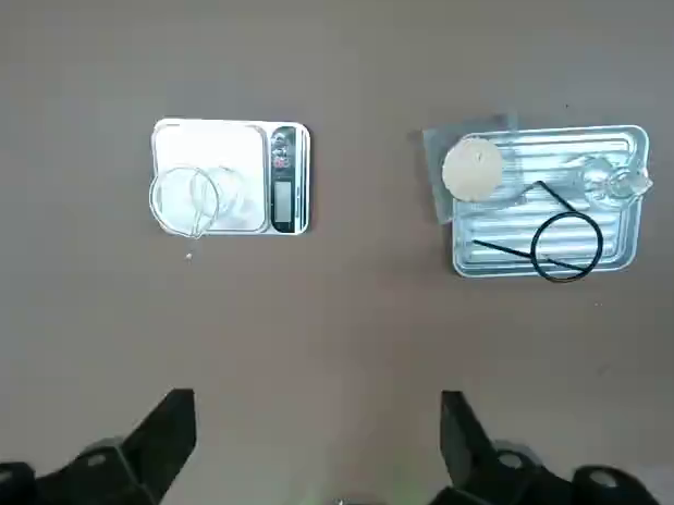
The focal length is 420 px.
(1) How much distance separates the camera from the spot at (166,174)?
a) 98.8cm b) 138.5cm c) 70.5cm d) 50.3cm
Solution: d)
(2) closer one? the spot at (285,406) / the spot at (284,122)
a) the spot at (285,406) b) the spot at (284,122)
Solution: b)
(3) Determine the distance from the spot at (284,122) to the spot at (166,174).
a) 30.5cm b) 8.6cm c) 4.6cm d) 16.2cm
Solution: d)
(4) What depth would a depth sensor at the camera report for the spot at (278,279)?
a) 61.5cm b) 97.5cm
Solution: a)
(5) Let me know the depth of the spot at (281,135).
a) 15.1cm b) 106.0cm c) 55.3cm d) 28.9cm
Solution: c)
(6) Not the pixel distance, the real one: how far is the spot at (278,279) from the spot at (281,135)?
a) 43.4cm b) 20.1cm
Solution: b)
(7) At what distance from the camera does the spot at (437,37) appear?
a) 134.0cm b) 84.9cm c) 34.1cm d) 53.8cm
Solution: d)
